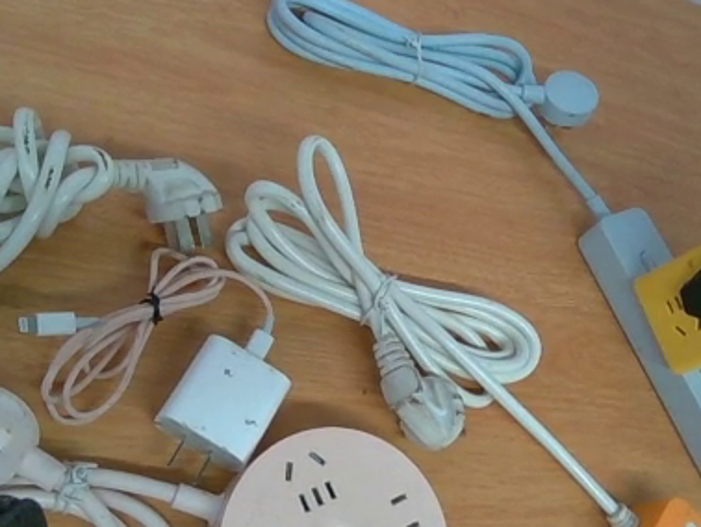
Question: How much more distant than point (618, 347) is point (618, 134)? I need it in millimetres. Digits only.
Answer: 87

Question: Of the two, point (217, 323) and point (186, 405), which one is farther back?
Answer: point (217, 323)

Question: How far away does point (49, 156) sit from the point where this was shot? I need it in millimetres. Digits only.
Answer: 304

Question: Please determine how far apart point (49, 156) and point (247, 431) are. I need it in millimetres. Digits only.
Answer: 139

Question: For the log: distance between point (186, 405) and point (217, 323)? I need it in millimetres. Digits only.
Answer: 56

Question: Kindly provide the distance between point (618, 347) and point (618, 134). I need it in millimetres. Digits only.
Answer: 171

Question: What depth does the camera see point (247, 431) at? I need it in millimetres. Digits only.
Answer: 301

